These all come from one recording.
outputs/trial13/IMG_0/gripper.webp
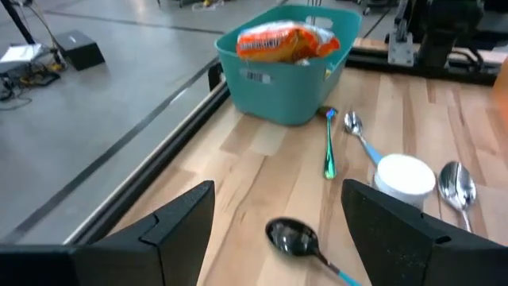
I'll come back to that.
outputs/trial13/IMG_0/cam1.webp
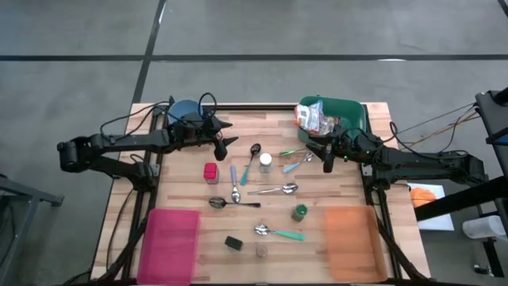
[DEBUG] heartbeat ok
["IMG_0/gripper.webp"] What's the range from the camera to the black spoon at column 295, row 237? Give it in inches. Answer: 10.8 in.
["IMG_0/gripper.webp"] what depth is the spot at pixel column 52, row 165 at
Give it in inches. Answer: 64.6 in.
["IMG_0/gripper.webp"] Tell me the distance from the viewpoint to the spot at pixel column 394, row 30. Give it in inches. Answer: 25.9 in.
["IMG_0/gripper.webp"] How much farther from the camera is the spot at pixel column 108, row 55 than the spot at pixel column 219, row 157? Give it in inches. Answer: 94.0 in.
